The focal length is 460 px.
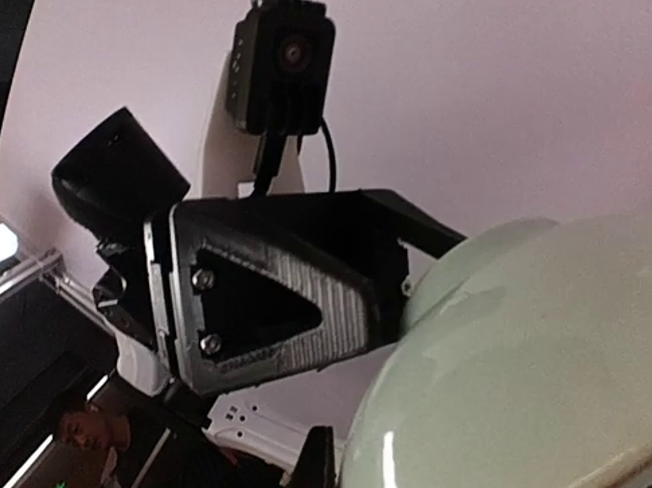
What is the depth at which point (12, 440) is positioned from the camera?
119.92 inches

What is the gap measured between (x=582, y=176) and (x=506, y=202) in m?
0.097

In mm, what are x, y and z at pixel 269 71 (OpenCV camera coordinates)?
(-21, -63, 163)

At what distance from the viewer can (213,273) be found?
14.4 cm

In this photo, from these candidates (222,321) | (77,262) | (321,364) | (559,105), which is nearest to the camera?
(321,364)

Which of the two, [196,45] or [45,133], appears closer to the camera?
[196,45]

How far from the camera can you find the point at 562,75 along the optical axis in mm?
441

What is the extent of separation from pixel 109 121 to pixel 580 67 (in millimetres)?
468

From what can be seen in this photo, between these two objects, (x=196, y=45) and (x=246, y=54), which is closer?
(x=246, y=54)

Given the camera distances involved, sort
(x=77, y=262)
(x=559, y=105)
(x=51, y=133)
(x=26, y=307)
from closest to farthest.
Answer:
(x=559, y=105) → (x=51, y=133) → (x=77, y=262) → (x=26, y=307)

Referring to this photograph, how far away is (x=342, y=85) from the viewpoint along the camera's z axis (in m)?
0.506

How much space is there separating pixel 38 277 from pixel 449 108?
697 mm

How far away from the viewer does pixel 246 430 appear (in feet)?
1.549

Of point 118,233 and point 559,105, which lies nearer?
point 118,233

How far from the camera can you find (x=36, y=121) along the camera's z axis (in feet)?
2.091

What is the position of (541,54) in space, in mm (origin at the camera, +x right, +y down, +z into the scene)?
(235, -204, 439)

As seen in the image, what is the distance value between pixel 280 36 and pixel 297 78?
0.059 feet

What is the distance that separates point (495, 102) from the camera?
472 mm

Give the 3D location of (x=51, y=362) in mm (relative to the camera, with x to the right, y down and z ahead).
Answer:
(-2567, 1146, 3752)

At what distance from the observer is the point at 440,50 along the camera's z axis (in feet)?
1.526

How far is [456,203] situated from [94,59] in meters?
0.531

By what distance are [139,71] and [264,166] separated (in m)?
0.482

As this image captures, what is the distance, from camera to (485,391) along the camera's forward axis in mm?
67
